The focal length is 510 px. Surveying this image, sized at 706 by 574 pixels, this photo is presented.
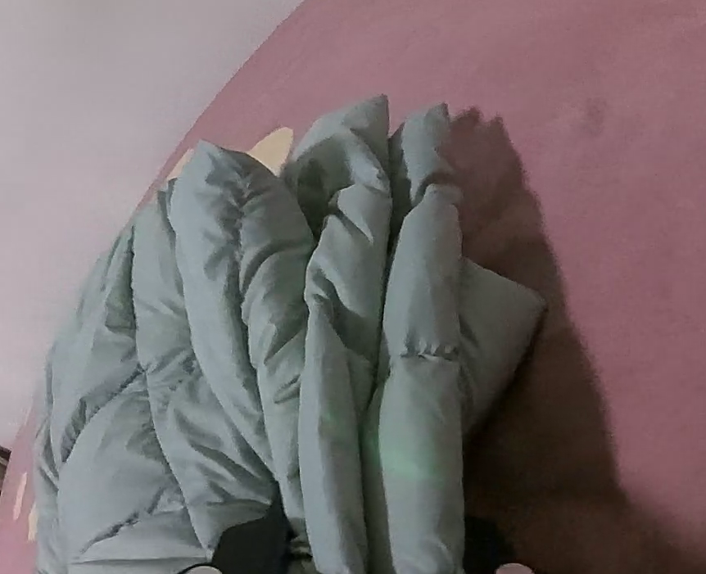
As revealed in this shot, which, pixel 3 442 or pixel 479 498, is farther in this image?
pixel 3 442

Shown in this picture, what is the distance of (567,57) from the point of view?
17.6cm

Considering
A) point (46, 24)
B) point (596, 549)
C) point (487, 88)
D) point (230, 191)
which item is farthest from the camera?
point (46, 24)

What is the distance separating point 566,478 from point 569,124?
11.9 centimetres

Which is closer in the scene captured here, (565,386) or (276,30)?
(565,386)

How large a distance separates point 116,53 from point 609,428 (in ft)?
2.669

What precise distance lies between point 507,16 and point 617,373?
0.663 feet

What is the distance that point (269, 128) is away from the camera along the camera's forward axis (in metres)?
0.410

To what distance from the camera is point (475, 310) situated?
0.396 feet

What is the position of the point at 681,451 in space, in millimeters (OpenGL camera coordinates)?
(68, -31, -83)

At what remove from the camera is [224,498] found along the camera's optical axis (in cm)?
10.5

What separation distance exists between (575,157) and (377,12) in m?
0.294

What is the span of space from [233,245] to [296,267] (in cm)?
1.9

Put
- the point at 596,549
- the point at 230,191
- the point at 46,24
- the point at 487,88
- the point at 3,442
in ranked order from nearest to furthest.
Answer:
the point at 596,549
the point at 230,191
the point at 487,88
the point at 46,24
the point at 3,442

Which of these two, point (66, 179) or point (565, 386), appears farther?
point (66, 179)

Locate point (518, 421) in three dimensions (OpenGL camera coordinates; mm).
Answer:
(42, -33, -120)

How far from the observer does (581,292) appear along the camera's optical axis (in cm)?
12.3

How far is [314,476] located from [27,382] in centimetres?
126.5

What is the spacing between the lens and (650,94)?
0.136m

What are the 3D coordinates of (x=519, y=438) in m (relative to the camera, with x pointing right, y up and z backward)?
(0.042, -0.037, -0.117)

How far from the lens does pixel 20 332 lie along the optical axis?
0.952 metres

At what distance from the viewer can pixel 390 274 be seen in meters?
0.118

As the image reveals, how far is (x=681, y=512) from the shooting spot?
0.076 meters
